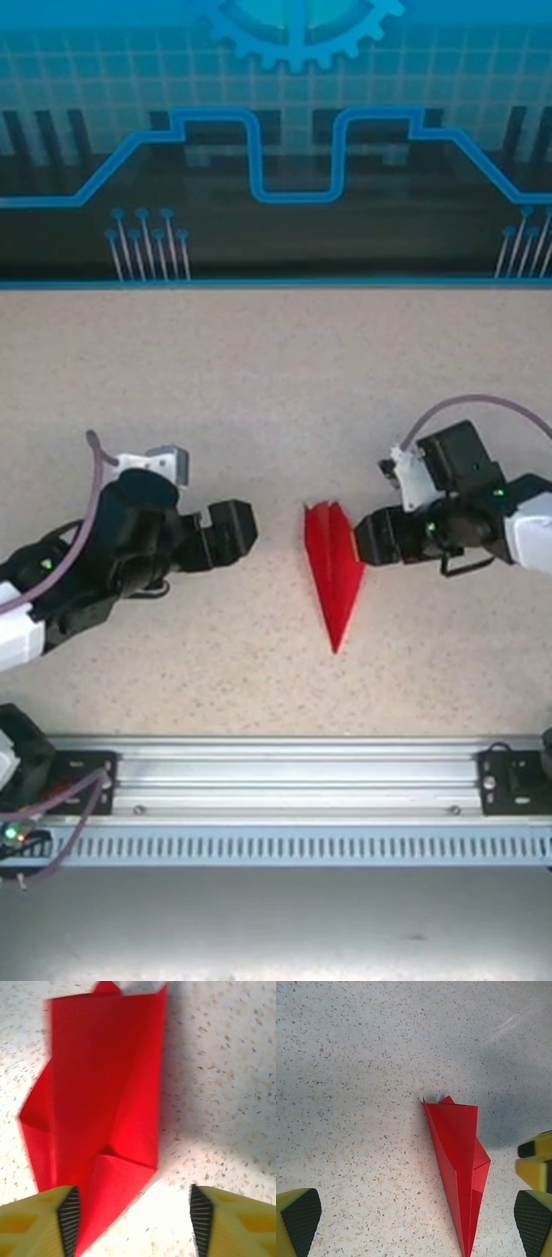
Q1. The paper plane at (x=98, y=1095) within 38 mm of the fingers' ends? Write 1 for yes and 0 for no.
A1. 0

